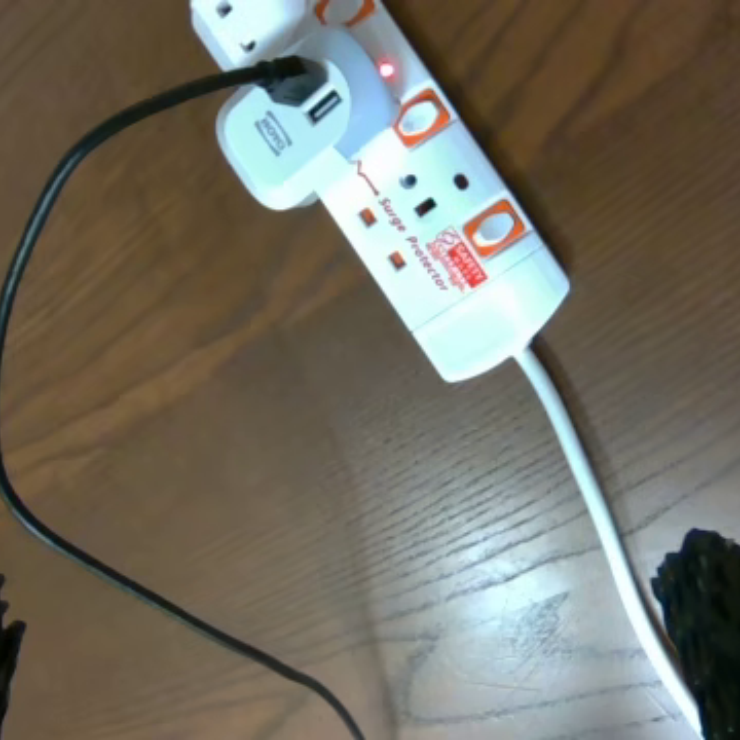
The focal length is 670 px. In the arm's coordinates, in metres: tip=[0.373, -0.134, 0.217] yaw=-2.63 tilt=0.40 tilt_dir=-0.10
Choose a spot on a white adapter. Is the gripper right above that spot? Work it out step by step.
White adapter: pixel (373, 151)
Where the gripper would land: (472, 356)
Error right in the image ~ -0.045 m
Error up in the image ~ 0.086 m
Image right, in the arm's axes = (cos(yaw), sin(yaw)) = (cos(-2.63), sin(-2.63)) = (-0.872, -0.490)
Image up, in the arm's axes = (-sin(yaw), cos(yaw)) = (0.490, -0.872)
Move = error right * image right + error up * image up = -0.045 * (-0.872, -0.490) + 0.086 * (0.490, -0.872) = (0.081, -0.053) m
Target = tip + move = (0.373, -0.134) + (0.081, -0.053) = (0.454, -0.187) m
Distance to move = sqrt(0.081**2 + (-0.053)**2) = 0.097 m
Lined up (within 0.02 m)? 0.097 >= 0.02, so no
